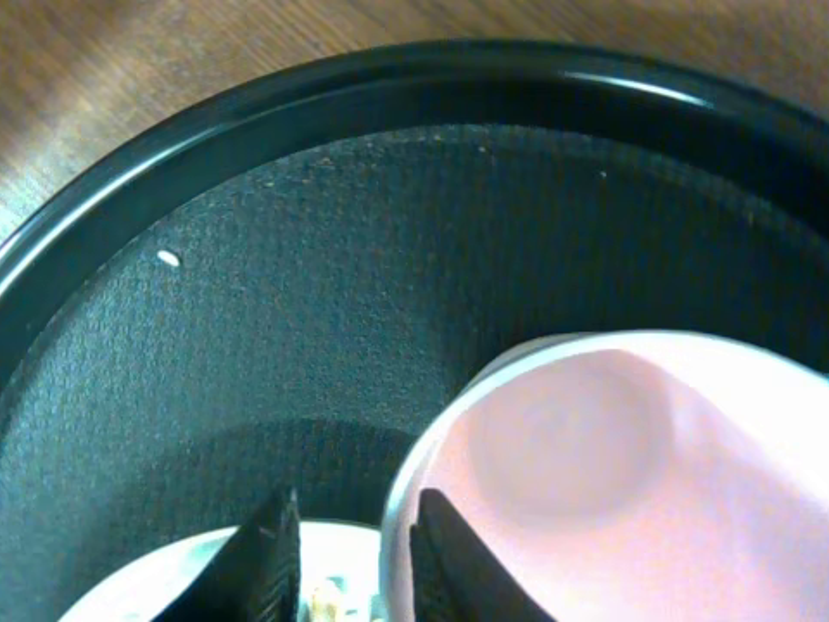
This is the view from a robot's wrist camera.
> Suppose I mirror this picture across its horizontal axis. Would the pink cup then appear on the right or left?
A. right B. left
A
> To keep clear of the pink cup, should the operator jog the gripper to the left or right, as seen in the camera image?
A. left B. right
A
